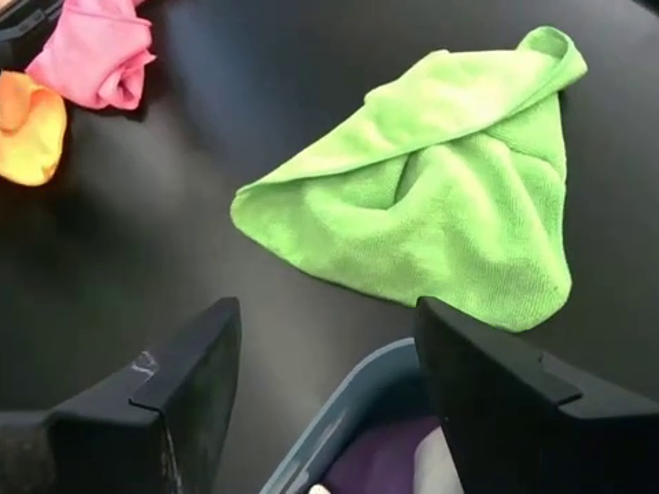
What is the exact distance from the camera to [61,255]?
15.86 inches

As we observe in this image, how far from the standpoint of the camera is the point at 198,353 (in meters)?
0.072

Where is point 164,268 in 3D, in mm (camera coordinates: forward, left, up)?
(378, 145, -19)

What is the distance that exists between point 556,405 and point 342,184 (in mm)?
296

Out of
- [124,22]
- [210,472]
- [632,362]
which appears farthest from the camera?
[124,22]

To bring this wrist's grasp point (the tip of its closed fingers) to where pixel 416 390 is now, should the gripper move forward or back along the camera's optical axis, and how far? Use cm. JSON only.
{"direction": "forward", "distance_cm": 16.2}

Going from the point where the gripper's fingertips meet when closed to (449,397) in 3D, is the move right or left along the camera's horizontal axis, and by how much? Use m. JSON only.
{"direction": "right", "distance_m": 0.021}

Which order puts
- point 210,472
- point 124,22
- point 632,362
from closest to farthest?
point 210,472 → point 632,362 → point 124,22

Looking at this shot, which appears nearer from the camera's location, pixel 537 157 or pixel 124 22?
pixel 537 157

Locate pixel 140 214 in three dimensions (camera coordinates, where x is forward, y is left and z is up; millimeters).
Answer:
(400, 176, 30)

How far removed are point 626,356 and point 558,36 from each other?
23.7 cm

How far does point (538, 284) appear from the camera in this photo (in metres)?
0.304

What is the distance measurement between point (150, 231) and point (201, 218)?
0.165ft

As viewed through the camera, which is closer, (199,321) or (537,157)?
(199,321)

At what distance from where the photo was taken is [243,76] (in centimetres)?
42.7

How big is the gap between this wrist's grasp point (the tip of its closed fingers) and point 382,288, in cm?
21.6

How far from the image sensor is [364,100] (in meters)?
0.393

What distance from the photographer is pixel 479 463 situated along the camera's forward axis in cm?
8.2

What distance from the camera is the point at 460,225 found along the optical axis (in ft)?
1.040

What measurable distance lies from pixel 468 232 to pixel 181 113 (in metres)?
0.292

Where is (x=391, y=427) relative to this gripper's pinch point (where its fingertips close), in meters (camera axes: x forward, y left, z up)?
(0.158, -0.034, -0.089)

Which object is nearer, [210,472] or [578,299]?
[210,472]

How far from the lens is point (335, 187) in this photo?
34.9cm

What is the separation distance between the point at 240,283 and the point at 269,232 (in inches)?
1.91

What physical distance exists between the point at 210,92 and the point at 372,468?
357mm

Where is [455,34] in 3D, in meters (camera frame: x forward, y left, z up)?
(0.399, -0.110, 0.187)

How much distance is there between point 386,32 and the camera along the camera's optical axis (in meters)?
0.412
